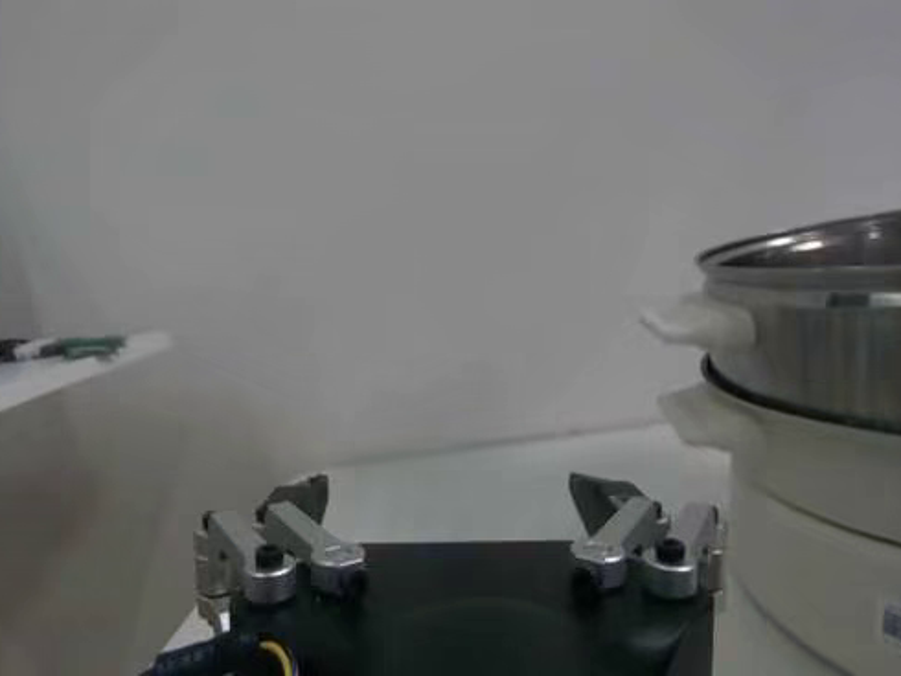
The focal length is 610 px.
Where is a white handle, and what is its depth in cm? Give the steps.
Position in the image: (701, 322)
Endpoints: (645, 310), (753, 332)
Apparent span = √((753 - 645)² + (332 - 310)²) = 110 px
Physical span ≈ 6.5 cm
Distance from the camera = focal length · physical span / apparent span = 610 · 6.5 / 110 = 36.0 cm
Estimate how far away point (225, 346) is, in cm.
75.5
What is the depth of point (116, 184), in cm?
73.0
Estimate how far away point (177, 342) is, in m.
0.76
